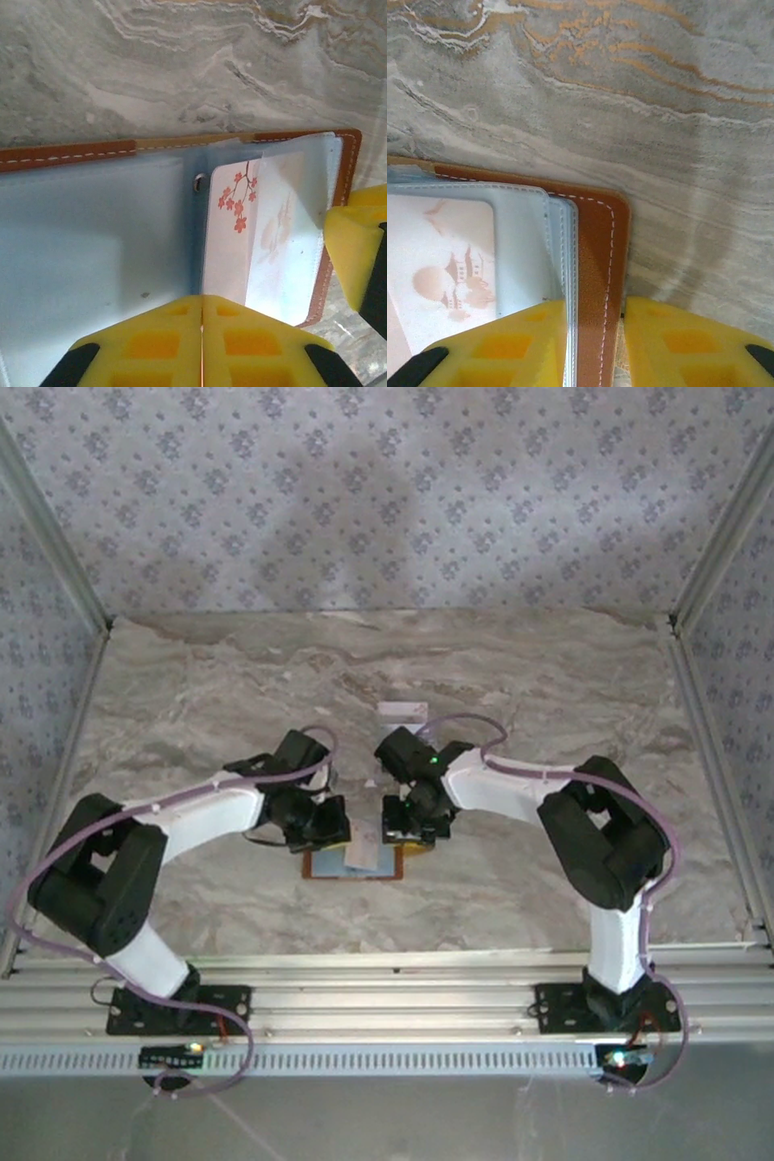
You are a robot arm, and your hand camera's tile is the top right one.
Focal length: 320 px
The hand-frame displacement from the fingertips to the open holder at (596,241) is 0 millimetres left, 25 millimetres up and 1 millimetre forward.
